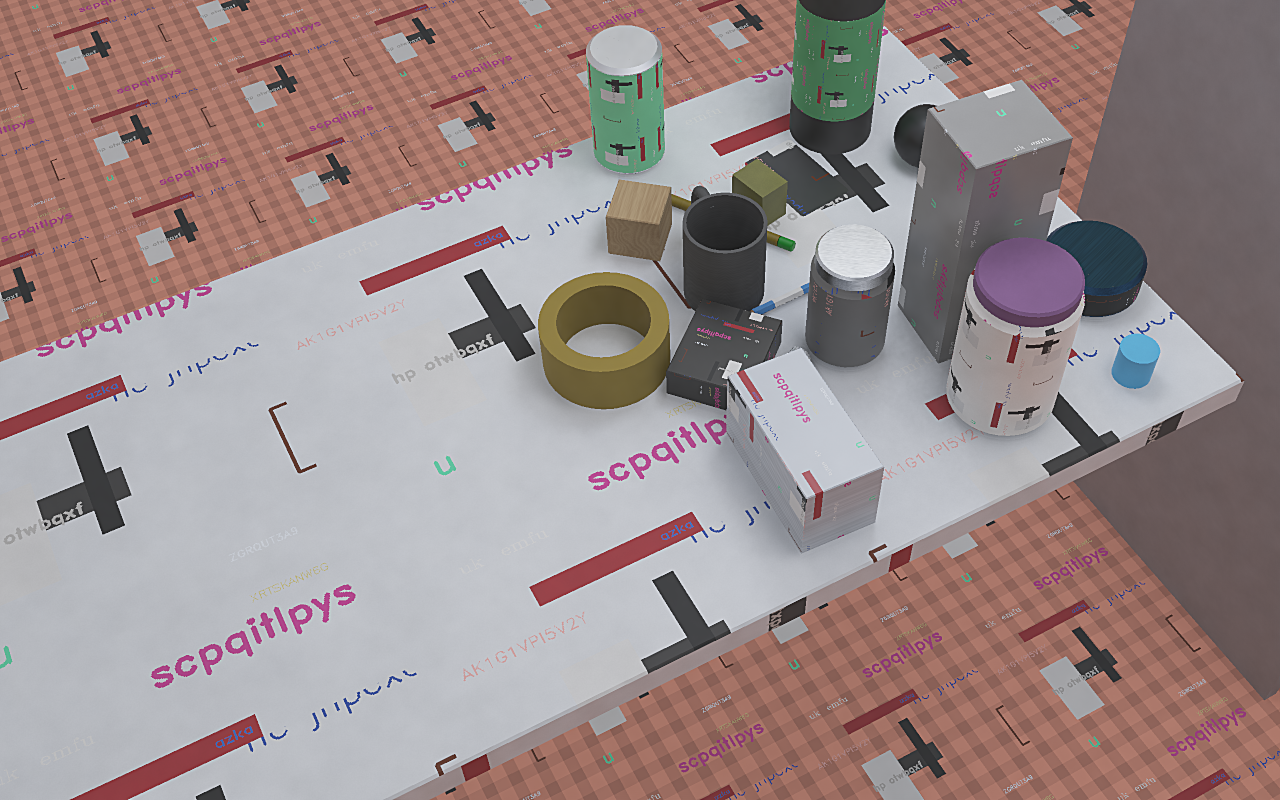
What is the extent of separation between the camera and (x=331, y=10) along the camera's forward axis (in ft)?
9.687

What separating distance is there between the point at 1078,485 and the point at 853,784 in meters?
0.591

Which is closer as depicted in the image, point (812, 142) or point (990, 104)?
point (990, 104)

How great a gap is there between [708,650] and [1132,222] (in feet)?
3.354

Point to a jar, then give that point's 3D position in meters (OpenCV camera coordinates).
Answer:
(1015, 335), at (0.269, -0.046, 1.058)

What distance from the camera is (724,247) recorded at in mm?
1265

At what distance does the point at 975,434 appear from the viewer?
1.159 metres

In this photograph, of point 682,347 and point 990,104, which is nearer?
point 990,104

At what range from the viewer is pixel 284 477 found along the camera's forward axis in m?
1.157

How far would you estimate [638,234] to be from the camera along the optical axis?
4.143 ft

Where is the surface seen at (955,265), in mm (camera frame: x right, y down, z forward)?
(237, -101, 1113)

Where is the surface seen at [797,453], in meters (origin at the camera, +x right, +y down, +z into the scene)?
(0.113, 0.038, 1.063)

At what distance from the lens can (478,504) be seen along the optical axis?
44.67 inches

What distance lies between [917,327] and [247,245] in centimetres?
163.2

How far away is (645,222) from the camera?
4.099ft

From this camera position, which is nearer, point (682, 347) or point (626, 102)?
point (682, 347)

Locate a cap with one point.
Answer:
(1135, 361)

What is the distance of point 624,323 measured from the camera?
4.060 ft

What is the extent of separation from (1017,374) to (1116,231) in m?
0.227
